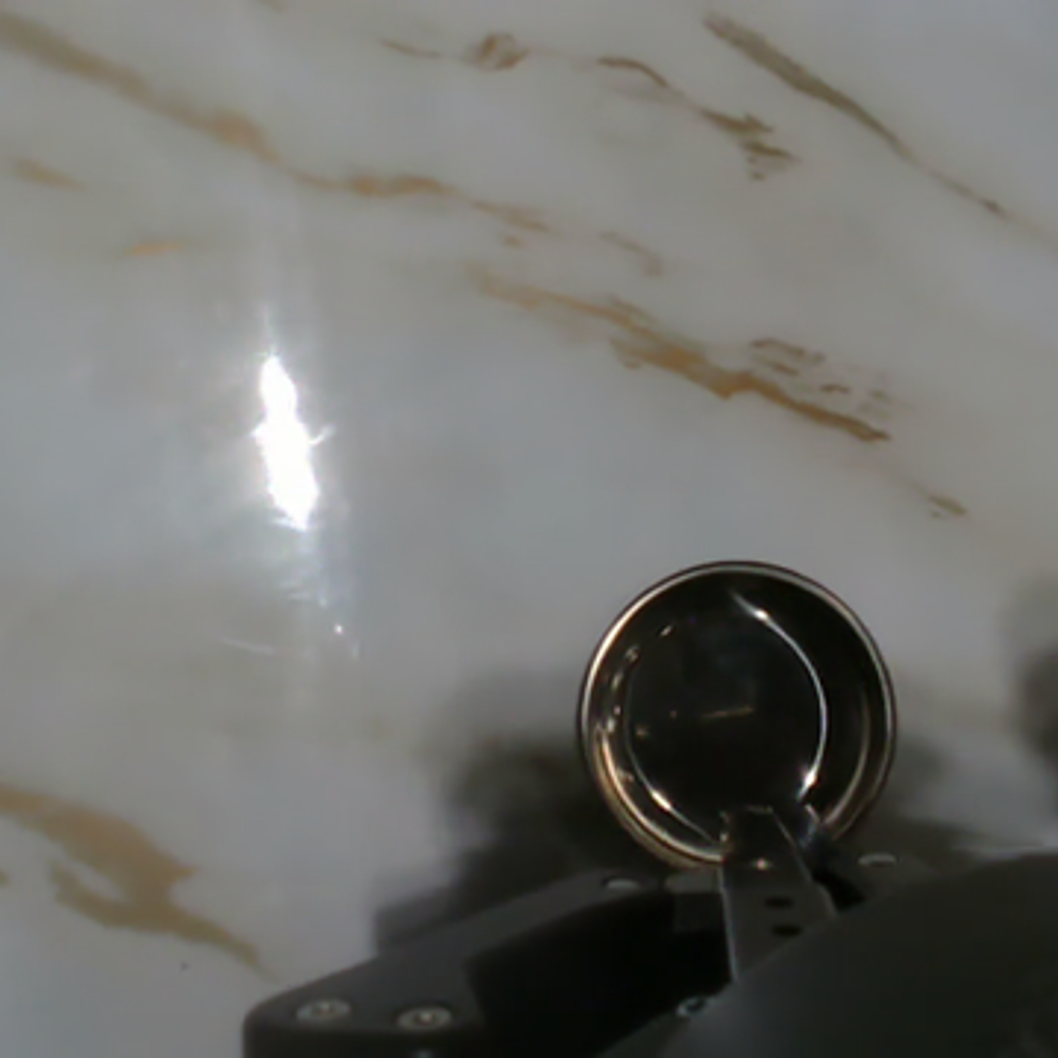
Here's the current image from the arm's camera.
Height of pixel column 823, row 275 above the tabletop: 0.0 centimeters
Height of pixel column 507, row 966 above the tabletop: 13.4 centimeters
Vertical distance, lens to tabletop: 25.6 centimeters
